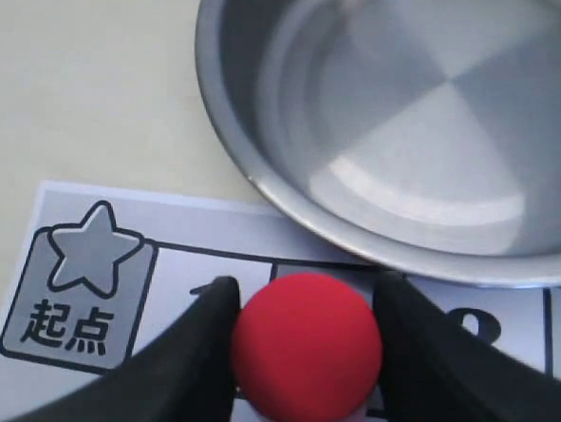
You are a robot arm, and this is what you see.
Question: Tell me how far it is between pixel (185,117) and pixel (544,255). (Unit: millimeters) Roughly is fine.
Answer: 146

Question: What's the camera's distance to pixel (261,64) in millimeters? Roughly is fine.
Answer: 193

Question: How far into the scene is pixel (38,266), counting from the camera in millimeters? Roughly is fine.
Answer: 189

